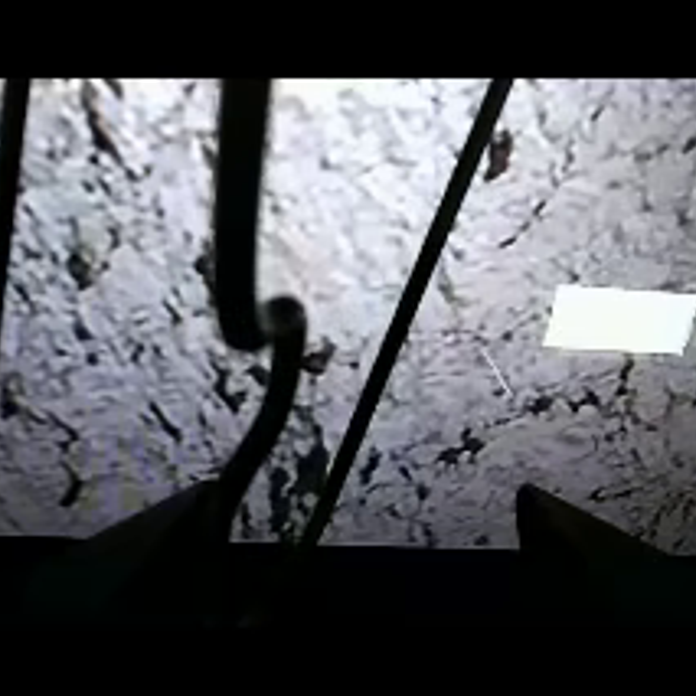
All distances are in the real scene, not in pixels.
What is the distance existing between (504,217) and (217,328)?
74mm

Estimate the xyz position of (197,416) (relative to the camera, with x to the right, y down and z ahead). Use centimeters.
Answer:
(-3.9, 1.8, 20.3)

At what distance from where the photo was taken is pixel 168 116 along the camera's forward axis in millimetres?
168

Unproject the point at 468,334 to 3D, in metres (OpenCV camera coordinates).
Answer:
(0.030, -0.003, 0.197)

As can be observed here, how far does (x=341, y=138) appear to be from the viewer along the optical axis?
6.81 inches

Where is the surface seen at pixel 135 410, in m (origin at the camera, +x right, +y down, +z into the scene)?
(-0.055, 0.016, 0.201)

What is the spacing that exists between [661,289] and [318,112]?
0.096m

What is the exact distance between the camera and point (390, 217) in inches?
7.17

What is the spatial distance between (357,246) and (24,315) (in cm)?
8.1

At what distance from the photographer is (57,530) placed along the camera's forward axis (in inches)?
8.51

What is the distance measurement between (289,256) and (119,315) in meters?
0.044

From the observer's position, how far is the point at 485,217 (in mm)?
184

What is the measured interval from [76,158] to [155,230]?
0.074 ft

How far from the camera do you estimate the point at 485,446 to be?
0.216 meters

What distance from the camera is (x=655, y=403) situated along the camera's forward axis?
21.5 centimetres

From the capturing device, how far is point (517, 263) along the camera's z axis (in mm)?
190

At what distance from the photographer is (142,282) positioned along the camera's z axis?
18.4cm

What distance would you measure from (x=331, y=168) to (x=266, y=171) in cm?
1.5
